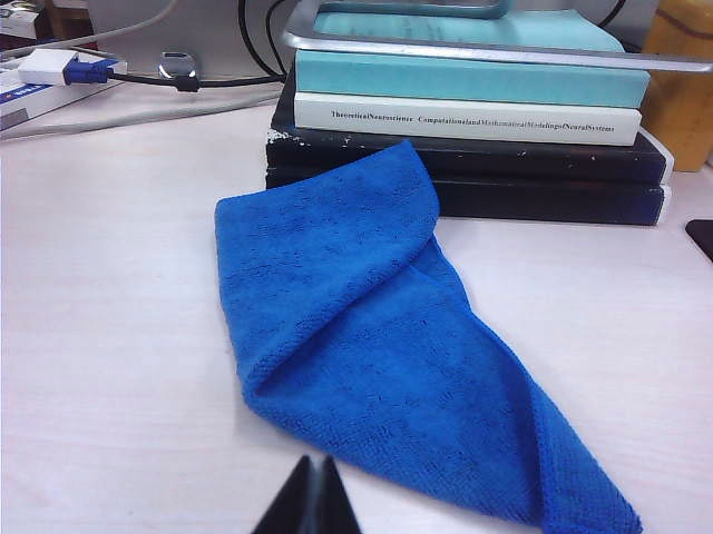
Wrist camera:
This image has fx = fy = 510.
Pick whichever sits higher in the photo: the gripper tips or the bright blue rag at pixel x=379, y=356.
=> the bright blue rag at pixel x=379, y=356
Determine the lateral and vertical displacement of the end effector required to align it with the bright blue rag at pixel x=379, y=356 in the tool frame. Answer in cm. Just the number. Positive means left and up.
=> (-1.5, -9.3)
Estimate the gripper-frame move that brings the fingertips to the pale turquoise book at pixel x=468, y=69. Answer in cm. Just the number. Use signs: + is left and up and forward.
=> (-7.8, +1.1, +32.4)
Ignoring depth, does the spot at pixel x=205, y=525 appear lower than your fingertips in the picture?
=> yes
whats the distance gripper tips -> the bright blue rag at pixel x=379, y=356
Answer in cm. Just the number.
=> 16.3
